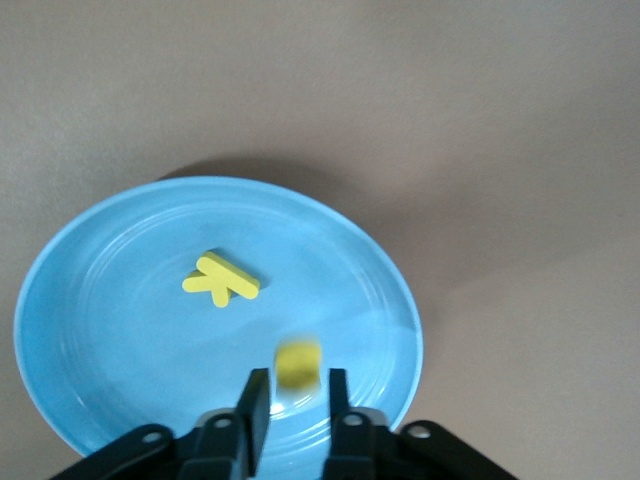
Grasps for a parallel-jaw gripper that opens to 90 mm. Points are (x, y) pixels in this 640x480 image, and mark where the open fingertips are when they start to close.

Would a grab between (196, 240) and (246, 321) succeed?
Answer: No

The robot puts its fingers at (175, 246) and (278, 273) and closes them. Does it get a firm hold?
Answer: No

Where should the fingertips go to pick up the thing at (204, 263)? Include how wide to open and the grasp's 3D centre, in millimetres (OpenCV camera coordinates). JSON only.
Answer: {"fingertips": [[202, 314], [245, 249]], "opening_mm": 44, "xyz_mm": [-49, 19, 192]}

